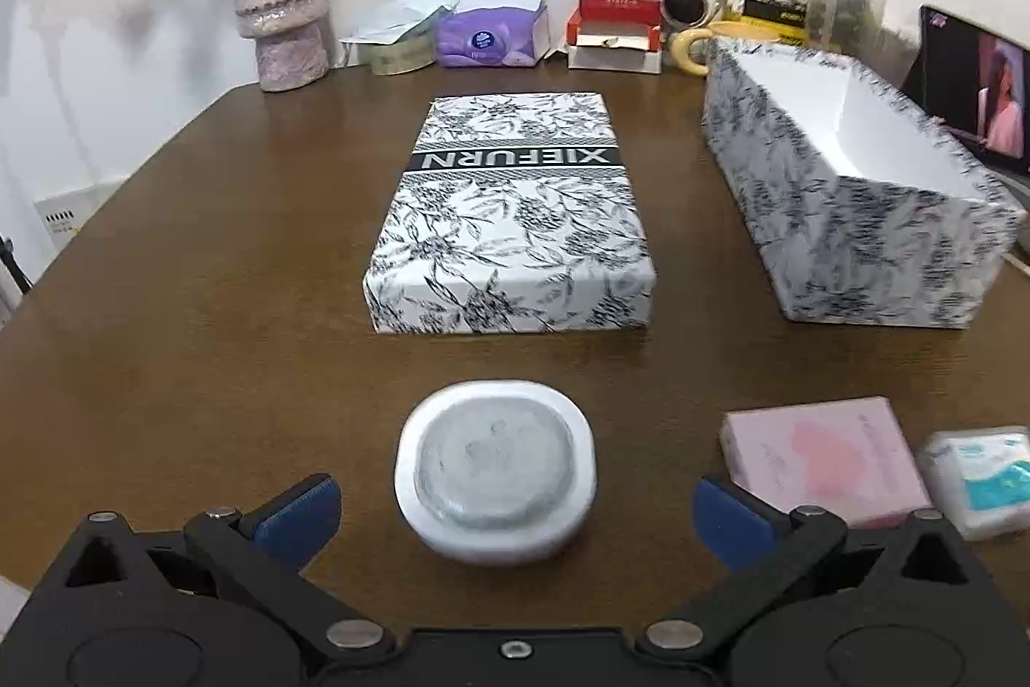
**The open floral box at (845, 191) is the goal: which vertical direction on screen gets the pink flat box at (827, 465) there?**
up

**Is a gripper opening of 200 millimetres wide enough to fit around the white rounded case at (494, 473)? Yes or no?**
Yes

**Assuming the white rounded case at (494, 473) stays put, should the open floral box at (845, 191) be carried down or up in the picture to reach it?**
down

**In the photo, is the pink flat box at (827, 465) further right or further left than the white rounded case at (494, 473)?**
right

**hey, in this photo is the white rounded case at (494, 473) on the left or right side of the open floral box at (845, 191)?**
left

